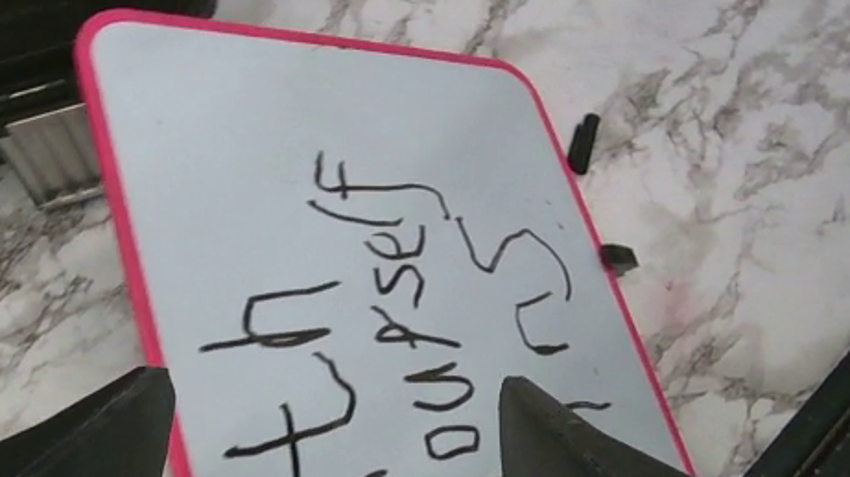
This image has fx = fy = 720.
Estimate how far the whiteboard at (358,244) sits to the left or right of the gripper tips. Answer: right 0.007 meters
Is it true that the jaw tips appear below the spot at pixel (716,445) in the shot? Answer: no
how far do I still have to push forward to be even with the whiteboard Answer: 0.149 meters
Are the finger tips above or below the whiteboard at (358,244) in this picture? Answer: below
